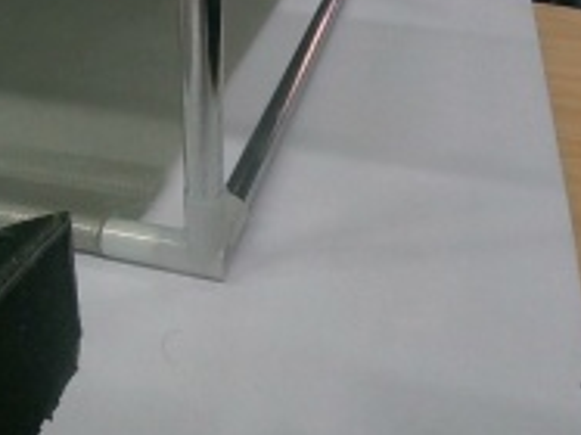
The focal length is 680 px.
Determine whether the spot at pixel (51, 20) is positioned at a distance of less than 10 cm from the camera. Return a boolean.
false
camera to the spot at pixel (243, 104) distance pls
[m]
0.271 m.
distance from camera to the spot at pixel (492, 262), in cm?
The depth is 20.2 cm.
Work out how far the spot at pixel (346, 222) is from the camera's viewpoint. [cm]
It's 21.4 cm away.
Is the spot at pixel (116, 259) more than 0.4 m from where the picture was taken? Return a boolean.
false
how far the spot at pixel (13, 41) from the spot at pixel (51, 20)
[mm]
~31 mm
